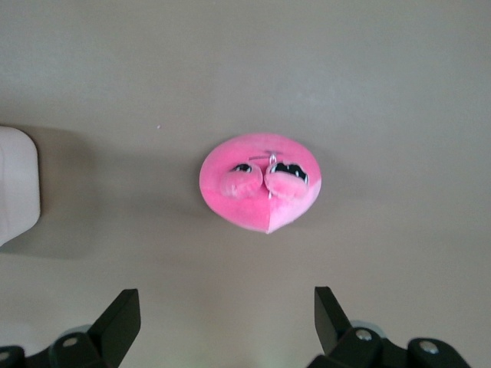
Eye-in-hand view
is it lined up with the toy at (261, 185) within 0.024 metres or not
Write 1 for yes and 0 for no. 0
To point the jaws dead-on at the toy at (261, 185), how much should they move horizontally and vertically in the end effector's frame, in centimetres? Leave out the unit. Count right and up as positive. (3.0, 3.6)
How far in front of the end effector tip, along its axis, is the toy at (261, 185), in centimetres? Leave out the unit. 20.6
